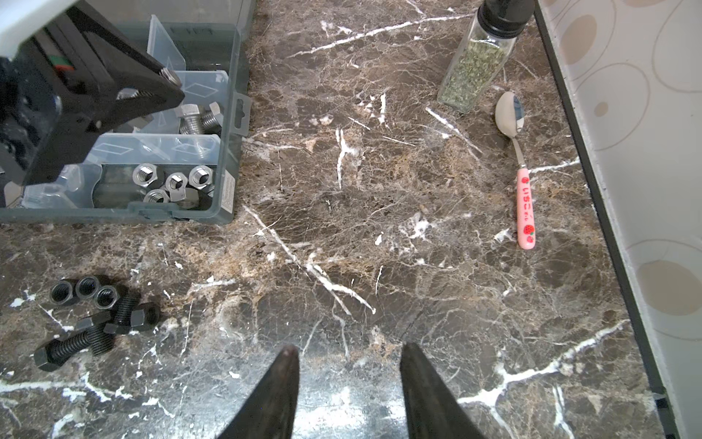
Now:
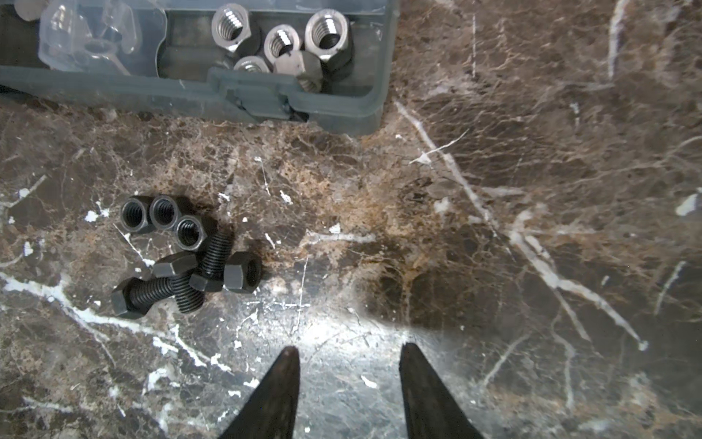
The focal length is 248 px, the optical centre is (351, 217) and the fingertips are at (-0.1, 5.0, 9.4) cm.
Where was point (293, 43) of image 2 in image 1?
[182, 181]
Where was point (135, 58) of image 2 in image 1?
[78, 193]
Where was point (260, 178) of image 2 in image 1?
[161, 256]
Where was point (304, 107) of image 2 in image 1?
[181, 216]
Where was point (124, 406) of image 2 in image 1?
out of view
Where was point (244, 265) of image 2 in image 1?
[145, 310]
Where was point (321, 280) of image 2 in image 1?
[201, 313]
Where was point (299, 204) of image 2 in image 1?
[187, 268]
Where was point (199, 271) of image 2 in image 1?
[112, 321]
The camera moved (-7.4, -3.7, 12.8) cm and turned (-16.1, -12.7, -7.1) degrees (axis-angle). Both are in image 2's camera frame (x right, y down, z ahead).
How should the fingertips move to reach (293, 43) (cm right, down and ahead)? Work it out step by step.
In image 1: (182, 181)
Lens distortion: small, but non-square pixels can throw off triangulation
Depth ≈ 13.7 cm
Right of the camera ≈ -3.2 cm
Down from the camera ≈ -9.0 cm
From the fingertips = (right, down, depth) - fingertips = (-3.2, -9.0, 13.7) - (-0.1, 5.0, 9.4) = (-3.1, -14.0, 4.3) cm
Is that point where the fingertips would close? no
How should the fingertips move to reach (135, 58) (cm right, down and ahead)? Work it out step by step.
In image 1: (78, 193)
Lens distortion: small, but non-square pixels can throw off triangulation
Depth ≈ 14.4 cm
Right of the camera ≈ -12.6 cm
Down from the camera ≈ -8.7 cm
From the fingertips = (right, down, depth) - fingertips = (-12.6, -8.7, 14.4) - (-0.1, 5.0, 9.4) = (-12.5, -13.7, 5.0) cm
Is that point where the fingertips would close? no
